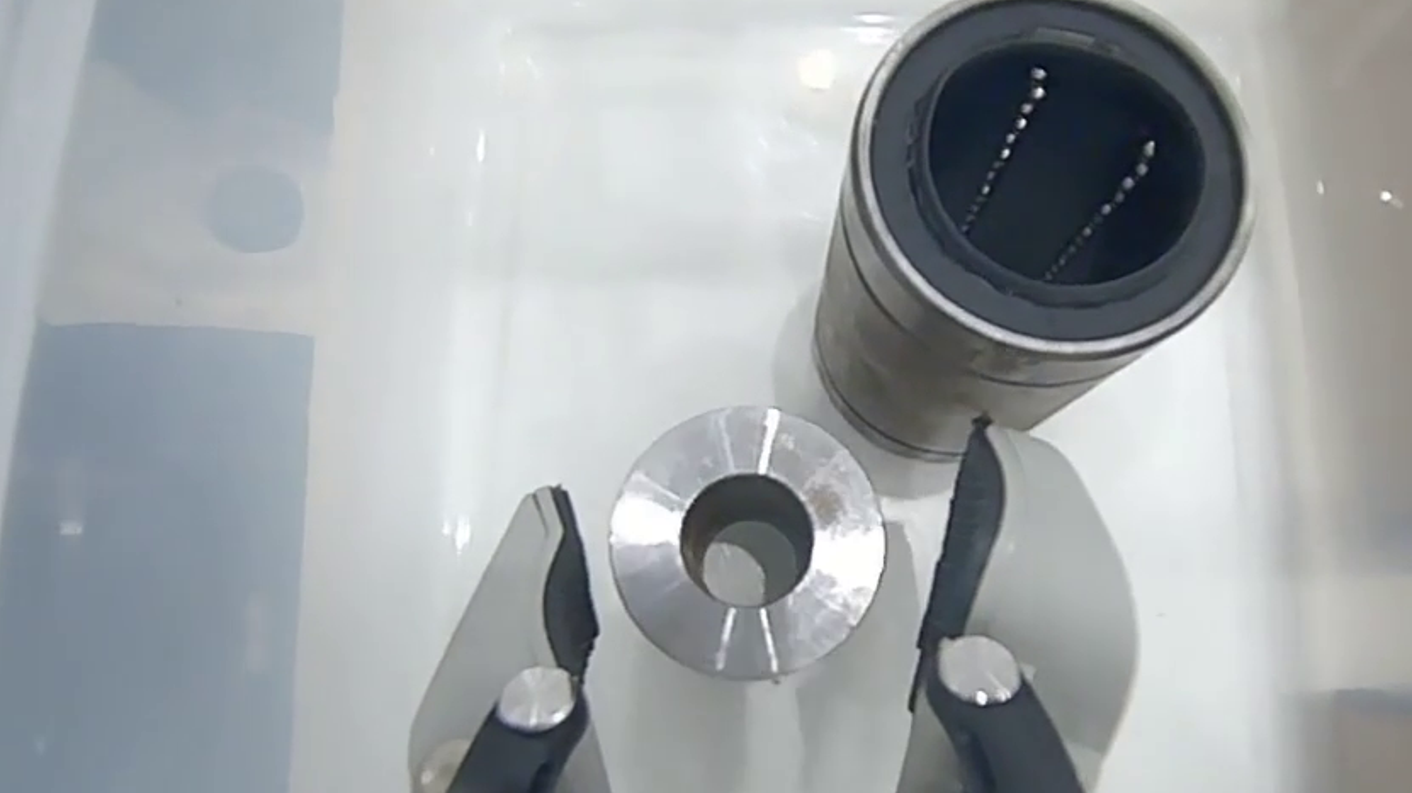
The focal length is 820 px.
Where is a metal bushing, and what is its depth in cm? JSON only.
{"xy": [743, 522], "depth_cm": 12.2}
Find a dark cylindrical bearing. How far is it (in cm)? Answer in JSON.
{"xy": [1045, 172], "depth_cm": 11.9}
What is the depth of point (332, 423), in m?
0.15
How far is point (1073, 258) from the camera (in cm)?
12.6
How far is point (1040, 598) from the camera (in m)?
0.10
